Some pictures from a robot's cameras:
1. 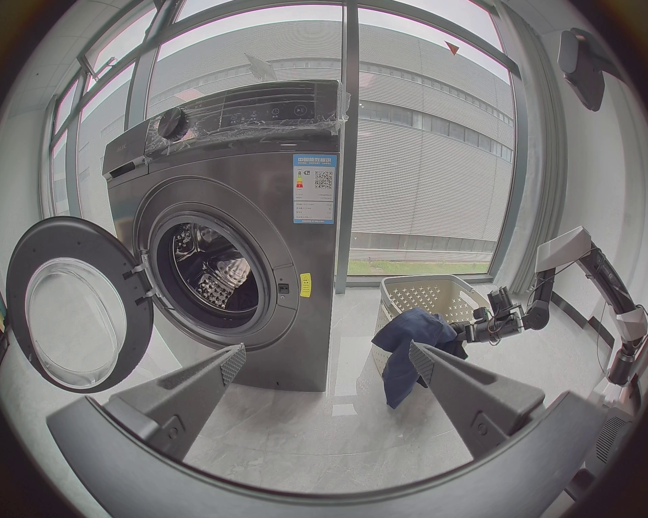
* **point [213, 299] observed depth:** 522 mm.
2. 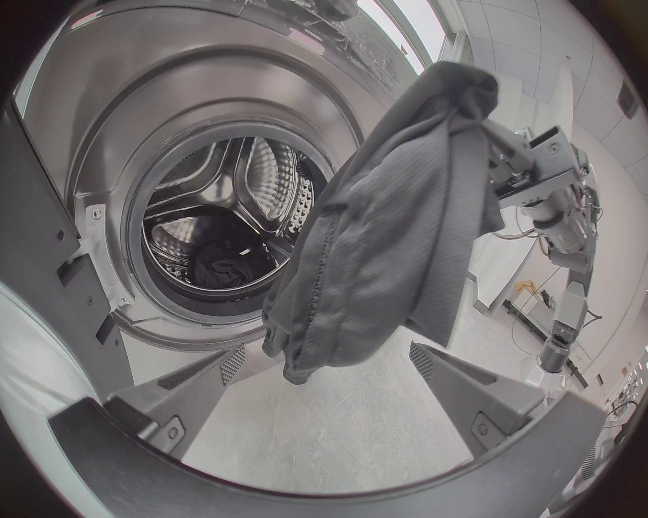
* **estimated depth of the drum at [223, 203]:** 418 mm.
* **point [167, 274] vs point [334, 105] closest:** Point [334, 105].
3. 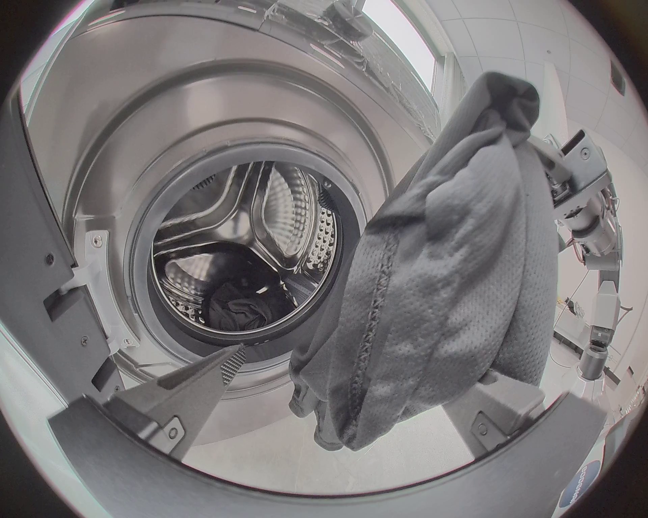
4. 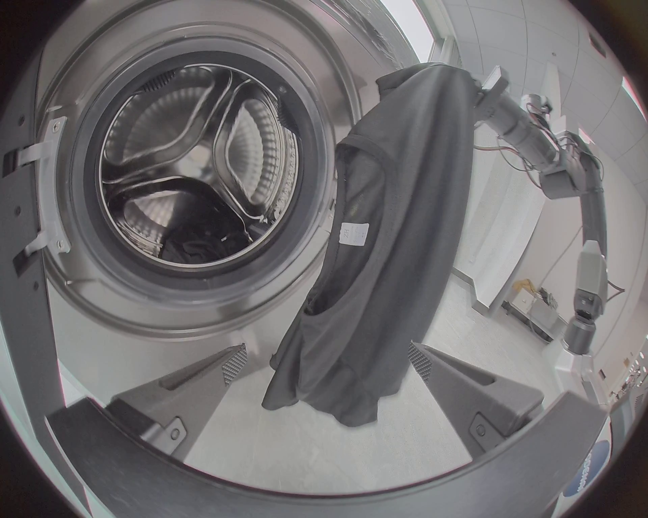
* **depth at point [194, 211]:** 392 mm.
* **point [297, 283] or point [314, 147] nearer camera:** Point [314, 147].
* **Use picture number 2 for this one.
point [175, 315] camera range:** 197 mm.
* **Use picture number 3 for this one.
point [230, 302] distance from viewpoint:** 400 mm.
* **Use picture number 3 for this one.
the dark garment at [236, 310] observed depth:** 385 mm.
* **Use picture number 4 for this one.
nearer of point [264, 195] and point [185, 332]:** Point [185, 332].
